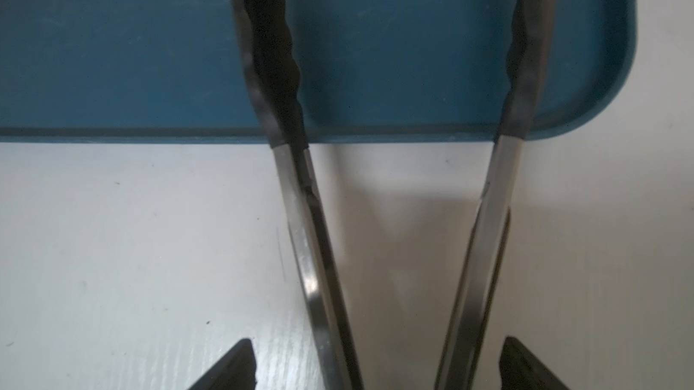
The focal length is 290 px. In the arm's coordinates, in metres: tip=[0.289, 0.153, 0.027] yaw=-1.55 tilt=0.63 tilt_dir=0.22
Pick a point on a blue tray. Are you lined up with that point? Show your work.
Blue tray: pixel (97, 51)
Where the gripper would land if lowered straight down: (381, 335)
Error right in the picture ~ -0.142 m
Error up in the picture ~ 0.121 m
Picture right, in the arm's axes = (cos(yaw), sin(yaw)) = (cos(-1.55), sin(-1.55)) = (0.021, -1.000)
Picture up, in the arm's axes = (-sin(yaw), cos(yaw)) = (1.000, 0.021)
Move = error right * picture right + error up * picture up = -0.142 * (0.021, -1.000) + 0.121 * (1.000, 0.021) = (0.118, 0.145) m
Target = tip + move = (0.289, 0.153) + (0.118, 0.145) = (0.407, 0.298) m
Length of the move = sqrt(0.118**2 + 0.145**2) = 0.187 m
Lined up (within 0.02 m)? 0.187 >= 0.02, so no
